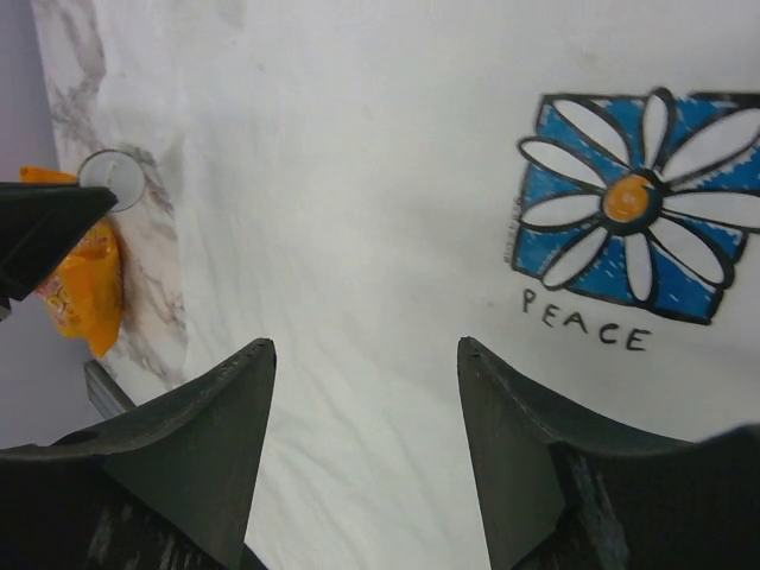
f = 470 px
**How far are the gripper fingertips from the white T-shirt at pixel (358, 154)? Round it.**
The Euclidean distance from the gripper fingertips to the white T-shirt at pixel (358, 154) is 12 cm.

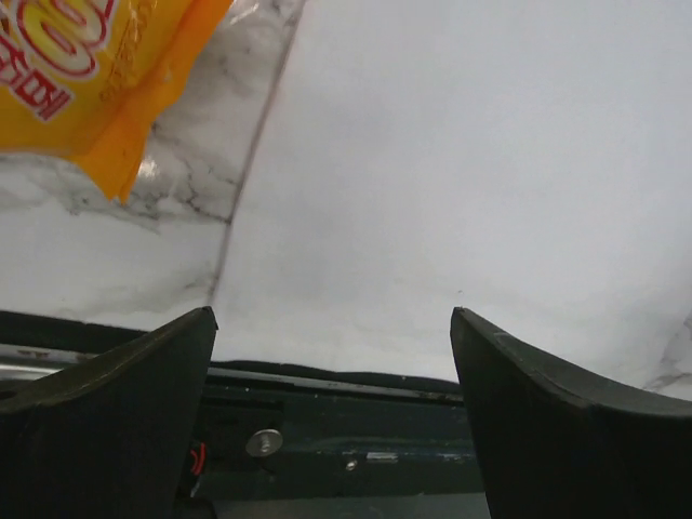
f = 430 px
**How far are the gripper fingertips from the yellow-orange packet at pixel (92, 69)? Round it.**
The Euclidean distance from the gripper fingertips to the yellow-orange packet at pixel (92, 69) is 13 cm.

